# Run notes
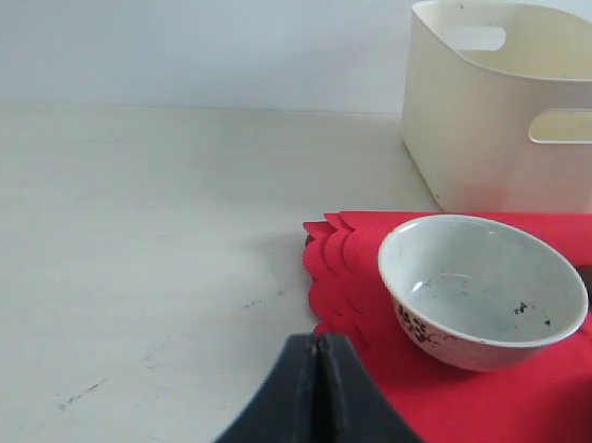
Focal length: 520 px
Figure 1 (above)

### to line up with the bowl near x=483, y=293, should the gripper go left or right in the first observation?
Right.

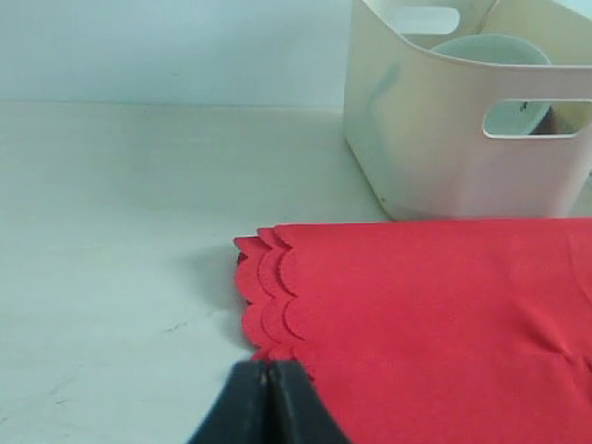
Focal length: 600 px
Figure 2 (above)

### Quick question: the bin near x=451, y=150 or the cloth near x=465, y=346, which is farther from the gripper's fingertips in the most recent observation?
The bin.

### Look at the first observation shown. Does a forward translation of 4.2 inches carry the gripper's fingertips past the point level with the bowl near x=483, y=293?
No.

